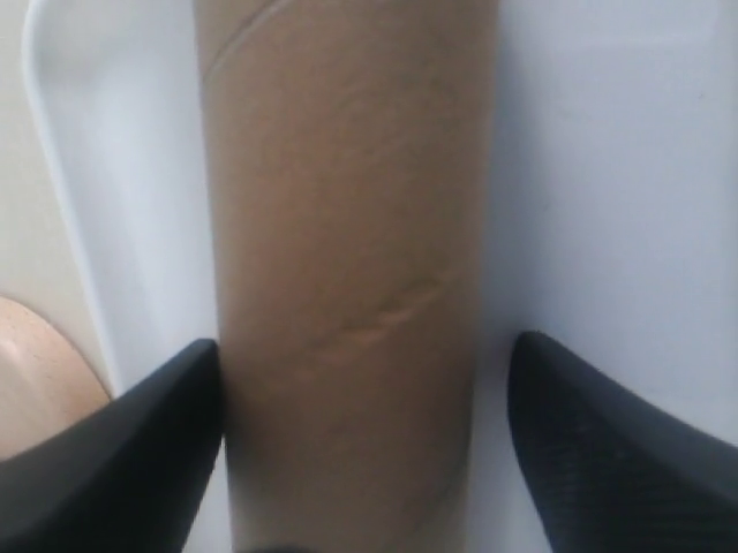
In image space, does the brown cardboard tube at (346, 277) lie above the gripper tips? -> Yes
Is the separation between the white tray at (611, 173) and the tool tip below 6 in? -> Yes
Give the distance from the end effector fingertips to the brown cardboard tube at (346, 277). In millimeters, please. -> ~41 mm
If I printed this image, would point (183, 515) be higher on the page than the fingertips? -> No
